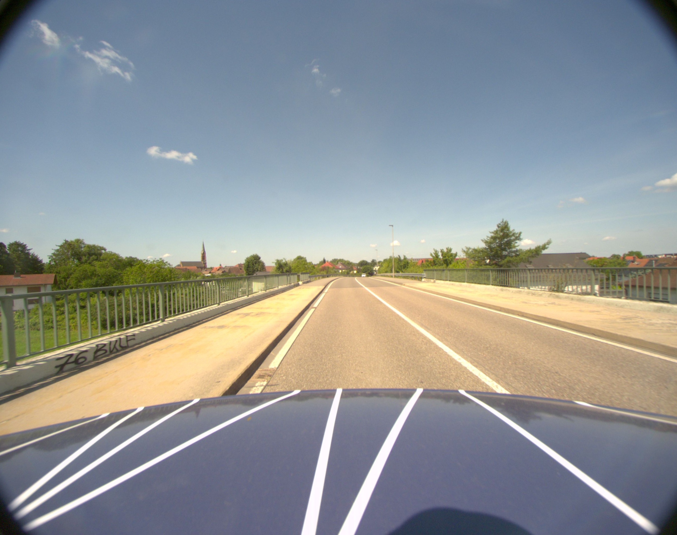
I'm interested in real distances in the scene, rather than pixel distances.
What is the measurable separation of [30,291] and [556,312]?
92.8m

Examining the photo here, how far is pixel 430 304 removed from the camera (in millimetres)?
10211

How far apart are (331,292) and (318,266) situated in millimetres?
35396

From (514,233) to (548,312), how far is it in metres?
11.9

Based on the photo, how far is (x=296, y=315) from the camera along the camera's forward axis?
795 cm

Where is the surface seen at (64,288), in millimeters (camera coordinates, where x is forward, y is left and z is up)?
(73020, 84726, -5507)

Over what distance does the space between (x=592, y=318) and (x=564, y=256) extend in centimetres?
4582

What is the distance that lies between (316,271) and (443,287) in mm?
32548

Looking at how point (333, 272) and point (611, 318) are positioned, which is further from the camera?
point (333, 272)

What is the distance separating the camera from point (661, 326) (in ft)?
17.3

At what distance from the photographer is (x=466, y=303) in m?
9.75

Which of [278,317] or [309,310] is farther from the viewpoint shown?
[309,310]

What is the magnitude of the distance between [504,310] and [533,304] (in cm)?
213

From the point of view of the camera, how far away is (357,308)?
968 cm

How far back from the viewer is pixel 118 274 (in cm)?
7800

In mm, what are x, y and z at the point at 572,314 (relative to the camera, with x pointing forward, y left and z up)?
(6601, -6457, -1241)

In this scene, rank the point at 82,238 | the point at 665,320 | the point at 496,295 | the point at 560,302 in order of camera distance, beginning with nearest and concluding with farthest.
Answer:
the point at 665,320, the point at 560,302, the point at 496,295, the point at 82,238

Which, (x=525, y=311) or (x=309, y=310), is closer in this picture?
(x=525, y=311)

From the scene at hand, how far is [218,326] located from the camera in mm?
6526

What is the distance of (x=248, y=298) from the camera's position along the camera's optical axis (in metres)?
10.5

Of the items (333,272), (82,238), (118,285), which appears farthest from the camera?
(82,238)

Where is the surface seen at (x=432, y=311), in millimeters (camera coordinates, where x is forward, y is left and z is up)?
(8408, -3275, -1473)

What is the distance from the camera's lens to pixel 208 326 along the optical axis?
6.56 meters
